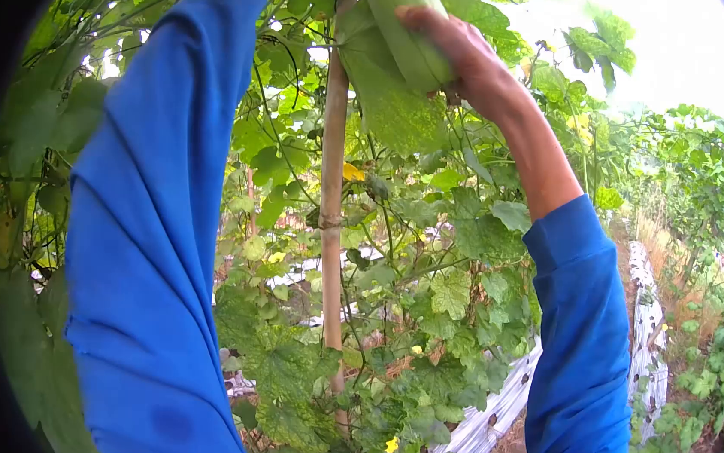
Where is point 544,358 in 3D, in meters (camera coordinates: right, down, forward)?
(0.158, 0.116, 0.169)

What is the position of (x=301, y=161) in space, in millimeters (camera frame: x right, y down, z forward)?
(-115, -122, 480)

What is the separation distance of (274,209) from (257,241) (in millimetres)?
1167

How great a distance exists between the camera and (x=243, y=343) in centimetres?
31.7

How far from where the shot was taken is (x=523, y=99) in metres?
0.16

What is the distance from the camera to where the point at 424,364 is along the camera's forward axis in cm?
72.3

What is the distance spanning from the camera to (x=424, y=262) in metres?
0.76

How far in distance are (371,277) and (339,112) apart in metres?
0.34

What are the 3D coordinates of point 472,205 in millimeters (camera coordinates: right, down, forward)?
(249, -50, 560)

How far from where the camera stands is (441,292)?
1.721ft

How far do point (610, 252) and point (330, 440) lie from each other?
58.4 centimetres

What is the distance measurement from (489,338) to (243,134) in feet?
2.67

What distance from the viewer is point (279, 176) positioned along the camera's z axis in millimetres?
468

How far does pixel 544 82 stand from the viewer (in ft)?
1.23

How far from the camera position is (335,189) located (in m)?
0.38

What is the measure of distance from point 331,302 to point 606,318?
0.40m

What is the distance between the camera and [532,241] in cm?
18.8

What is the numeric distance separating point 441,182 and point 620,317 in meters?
0.89
